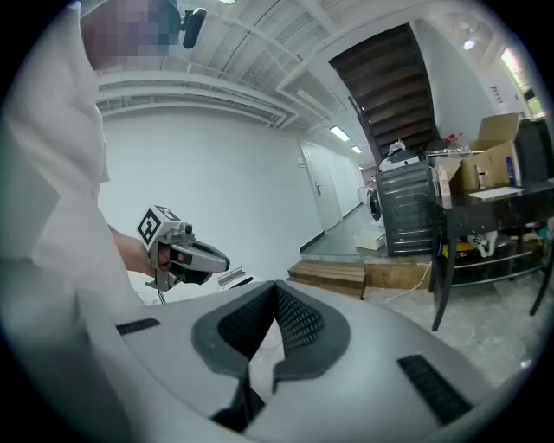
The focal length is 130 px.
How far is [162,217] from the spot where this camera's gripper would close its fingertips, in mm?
224

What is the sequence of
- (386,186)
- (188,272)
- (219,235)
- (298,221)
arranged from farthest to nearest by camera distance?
(298,221), (219,235), (386,186), (188,272)

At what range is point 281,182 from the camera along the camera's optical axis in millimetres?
2016

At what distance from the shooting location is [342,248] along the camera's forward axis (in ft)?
5.592

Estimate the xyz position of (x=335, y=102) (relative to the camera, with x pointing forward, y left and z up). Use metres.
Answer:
(1.970, -1.155, 2.335)

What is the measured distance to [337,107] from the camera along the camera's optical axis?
2161mm

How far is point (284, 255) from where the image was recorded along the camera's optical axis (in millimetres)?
1823

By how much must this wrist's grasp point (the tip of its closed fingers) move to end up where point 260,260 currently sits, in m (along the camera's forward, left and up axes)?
(1.461, 0.204, -0.463)

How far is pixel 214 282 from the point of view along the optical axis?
3.642 feet

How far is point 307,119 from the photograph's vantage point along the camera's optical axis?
2.402 metres

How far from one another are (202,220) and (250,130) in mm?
1515

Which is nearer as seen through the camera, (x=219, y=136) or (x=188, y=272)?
(x=188, y=272)

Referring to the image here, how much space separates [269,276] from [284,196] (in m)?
1.180

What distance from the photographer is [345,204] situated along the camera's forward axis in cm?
368.4

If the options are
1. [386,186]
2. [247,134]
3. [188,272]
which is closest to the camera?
[188,272]

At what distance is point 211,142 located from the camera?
52.81 inches

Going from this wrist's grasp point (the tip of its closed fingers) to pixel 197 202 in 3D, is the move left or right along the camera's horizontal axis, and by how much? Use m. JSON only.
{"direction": "left", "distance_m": 0.803}

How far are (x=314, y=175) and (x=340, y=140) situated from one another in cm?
275.4

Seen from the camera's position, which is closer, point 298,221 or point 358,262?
point 358,262

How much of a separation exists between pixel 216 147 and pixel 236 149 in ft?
0.892

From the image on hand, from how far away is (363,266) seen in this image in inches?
49.17

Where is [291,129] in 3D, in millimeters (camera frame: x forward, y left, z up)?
(2458, -285, 1910)

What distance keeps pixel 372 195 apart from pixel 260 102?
6.707ft

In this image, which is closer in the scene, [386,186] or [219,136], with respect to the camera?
[386,186]

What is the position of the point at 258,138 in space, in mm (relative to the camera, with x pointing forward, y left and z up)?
(1830, 304, 1242)

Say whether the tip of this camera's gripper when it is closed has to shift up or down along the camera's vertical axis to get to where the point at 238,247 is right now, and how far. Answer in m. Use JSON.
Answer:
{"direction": "down", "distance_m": 0.276}

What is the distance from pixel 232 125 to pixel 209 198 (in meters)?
1.147
